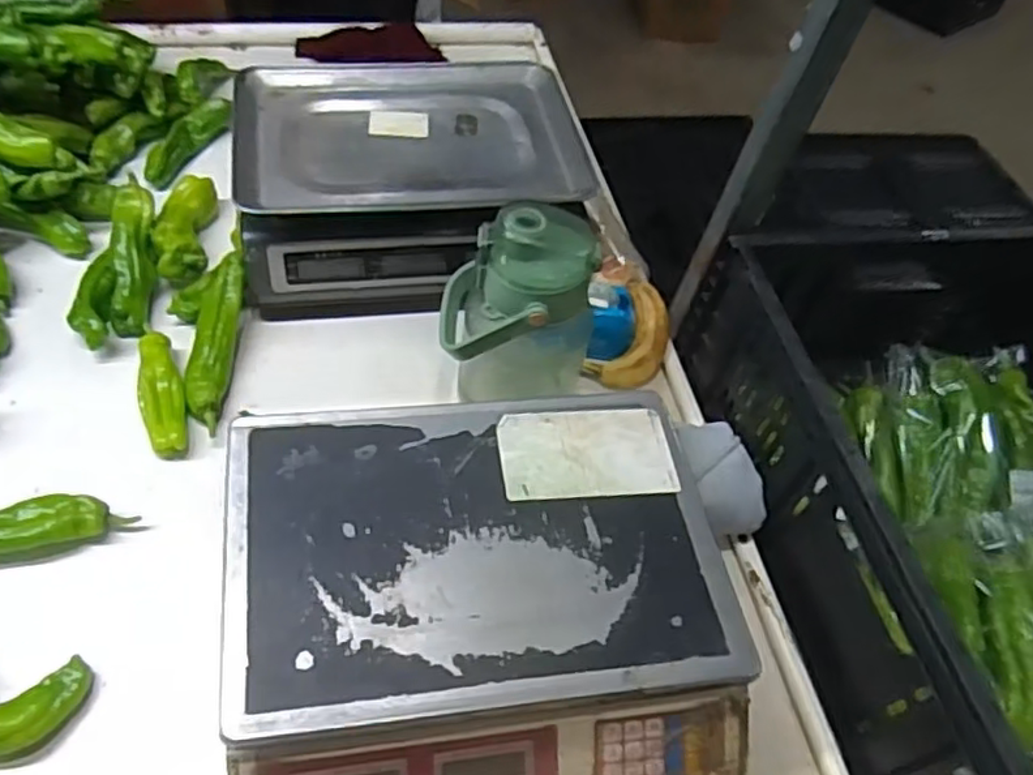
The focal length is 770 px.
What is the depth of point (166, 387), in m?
0.681
